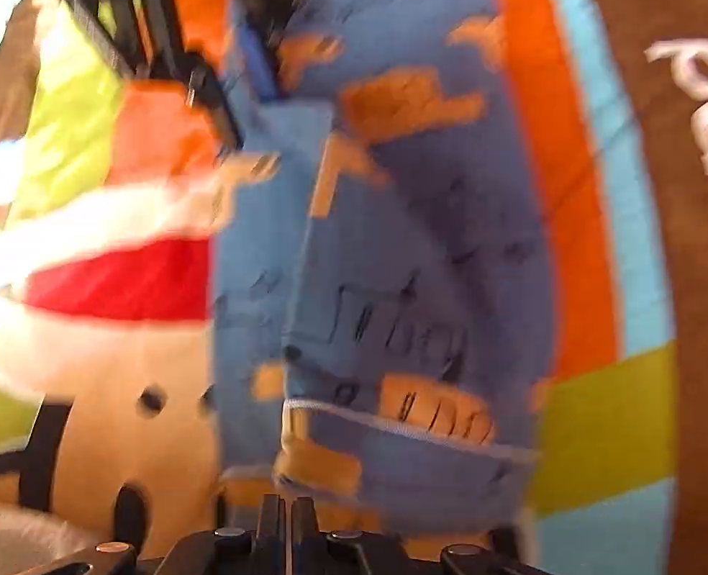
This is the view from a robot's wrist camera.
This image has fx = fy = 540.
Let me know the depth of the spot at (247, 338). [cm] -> Estimated at 26.5 centimetres.
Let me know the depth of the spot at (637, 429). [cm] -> Estimated at 23.2 centimetres.
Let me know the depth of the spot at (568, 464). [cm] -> Estimated at 23.2 centimetres.
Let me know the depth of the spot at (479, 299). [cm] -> Estimated at 25.7 centimetres.
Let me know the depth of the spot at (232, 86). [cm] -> Estimated at 31.1 centimetres.
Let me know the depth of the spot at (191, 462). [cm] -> Estimated at 25.3 centimetres.
